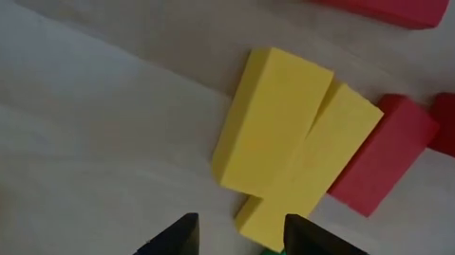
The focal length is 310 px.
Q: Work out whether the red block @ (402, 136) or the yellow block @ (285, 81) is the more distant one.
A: the red block
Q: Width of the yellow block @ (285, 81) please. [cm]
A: 4 centimeters
